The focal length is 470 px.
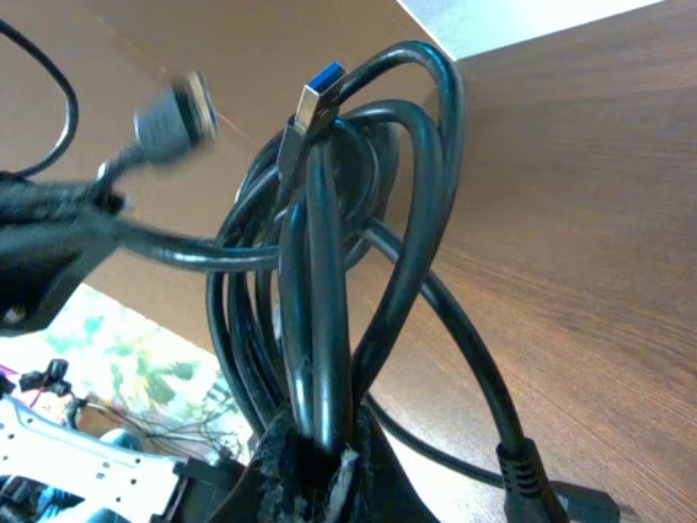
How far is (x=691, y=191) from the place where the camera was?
0.407 meters

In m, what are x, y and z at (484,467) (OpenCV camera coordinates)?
(0.117, 0.177, 0.408)

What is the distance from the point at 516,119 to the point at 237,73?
0.516m

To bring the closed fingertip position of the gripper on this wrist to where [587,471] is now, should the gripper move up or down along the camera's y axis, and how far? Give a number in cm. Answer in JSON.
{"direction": "down", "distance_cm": 11.7}

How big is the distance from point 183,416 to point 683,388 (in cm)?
277.3

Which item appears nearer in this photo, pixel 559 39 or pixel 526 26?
pixel 559 39

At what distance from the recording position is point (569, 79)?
0.649 meters

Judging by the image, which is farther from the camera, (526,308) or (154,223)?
(154,223)

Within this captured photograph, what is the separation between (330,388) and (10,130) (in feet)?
3.036

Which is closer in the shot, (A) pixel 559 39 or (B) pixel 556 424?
(B) pixel 556 424

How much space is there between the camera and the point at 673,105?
48.0 cm

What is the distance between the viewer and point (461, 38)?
0.945m

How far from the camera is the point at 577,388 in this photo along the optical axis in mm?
385

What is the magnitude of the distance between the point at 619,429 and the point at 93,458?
17.61 inches

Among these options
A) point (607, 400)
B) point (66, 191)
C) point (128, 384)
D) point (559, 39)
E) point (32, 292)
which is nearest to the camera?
point (66, 191)

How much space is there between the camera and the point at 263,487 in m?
0.062

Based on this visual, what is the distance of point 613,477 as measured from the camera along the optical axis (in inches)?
12.88

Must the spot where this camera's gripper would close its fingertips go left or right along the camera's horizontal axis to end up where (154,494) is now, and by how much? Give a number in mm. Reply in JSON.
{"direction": "left", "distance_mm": 174}

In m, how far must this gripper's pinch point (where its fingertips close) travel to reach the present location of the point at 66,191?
0.119

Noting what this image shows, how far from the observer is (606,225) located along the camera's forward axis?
456 millimetres

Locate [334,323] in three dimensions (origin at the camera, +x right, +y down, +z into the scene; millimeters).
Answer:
(-2, 10, 81)

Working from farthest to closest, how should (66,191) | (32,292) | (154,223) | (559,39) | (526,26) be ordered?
(154,223) > (526,26) > (559,39) > (32,292) > (66,191)

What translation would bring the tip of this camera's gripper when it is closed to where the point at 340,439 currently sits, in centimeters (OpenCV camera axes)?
(0.1, -0.6, -1.9)

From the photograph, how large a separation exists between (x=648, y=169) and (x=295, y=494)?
508 millimetres

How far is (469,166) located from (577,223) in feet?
0.866

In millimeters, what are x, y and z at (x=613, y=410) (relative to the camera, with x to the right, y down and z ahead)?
(197, 111, 353)

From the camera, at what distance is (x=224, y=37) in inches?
33.99
